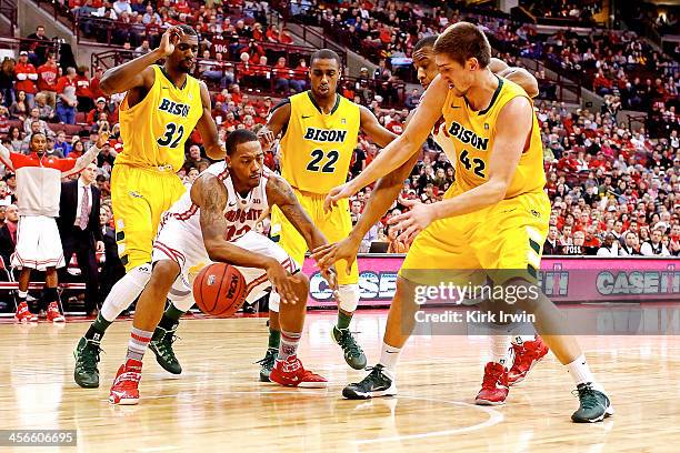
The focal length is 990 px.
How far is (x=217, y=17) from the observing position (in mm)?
22375

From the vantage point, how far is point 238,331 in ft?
36.8

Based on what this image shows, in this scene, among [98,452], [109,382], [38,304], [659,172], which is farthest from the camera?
[659,172]

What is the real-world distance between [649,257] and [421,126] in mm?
12832

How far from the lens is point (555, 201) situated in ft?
67.4

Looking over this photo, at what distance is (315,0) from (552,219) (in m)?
11.9

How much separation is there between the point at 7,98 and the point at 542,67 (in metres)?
19.7

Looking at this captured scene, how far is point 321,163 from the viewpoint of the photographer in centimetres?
745

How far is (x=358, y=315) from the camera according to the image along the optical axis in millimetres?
13570

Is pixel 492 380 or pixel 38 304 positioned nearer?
pixel 492 380

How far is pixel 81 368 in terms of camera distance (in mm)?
6344

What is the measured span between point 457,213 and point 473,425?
3.48 ft

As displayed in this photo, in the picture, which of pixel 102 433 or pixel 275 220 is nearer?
pixel 102 433

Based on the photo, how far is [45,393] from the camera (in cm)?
594

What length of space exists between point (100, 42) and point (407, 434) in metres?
16.7

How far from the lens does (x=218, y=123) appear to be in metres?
17.2

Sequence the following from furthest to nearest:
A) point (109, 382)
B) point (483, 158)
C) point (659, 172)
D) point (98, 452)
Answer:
point (659, 172) → point (109, 382) → point (483, 158) → point (98, 452)

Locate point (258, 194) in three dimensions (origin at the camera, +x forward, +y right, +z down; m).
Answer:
(6.01, -0.50, -0.19)

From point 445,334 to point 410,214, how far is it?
687 centimetres

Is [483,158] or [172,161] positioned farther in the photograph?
[172,161]

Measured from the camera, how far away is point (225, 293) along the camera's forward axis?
533 cm

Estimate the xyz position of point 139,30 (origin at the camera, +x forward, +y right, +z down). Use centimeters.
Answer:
(1966, -398, -389)

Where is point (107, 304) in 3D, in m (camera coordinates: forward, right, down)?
(6.50, -1.53, 0.51)
